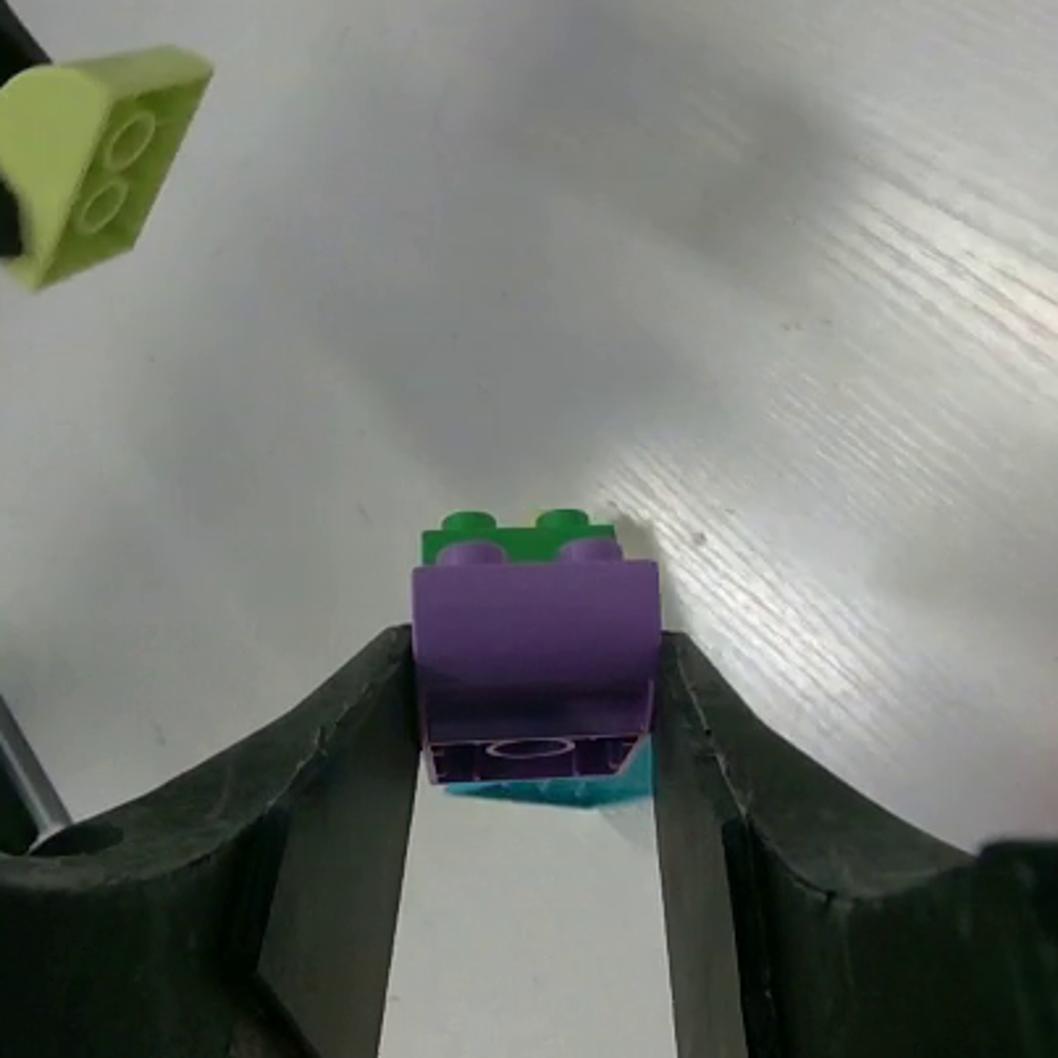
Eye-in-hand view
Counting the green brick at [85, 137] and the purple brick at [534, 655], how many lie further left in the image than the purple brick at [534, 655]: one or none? One
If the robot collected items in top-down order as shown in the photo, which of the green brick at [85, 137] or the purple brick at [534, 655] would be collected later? The purple brick
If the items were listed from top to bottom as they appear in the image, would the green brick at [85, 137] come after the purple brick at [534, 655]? No
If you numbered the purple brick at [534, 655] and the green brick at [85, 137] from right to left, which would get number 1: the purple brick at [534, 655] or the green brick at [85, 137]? The purple brick
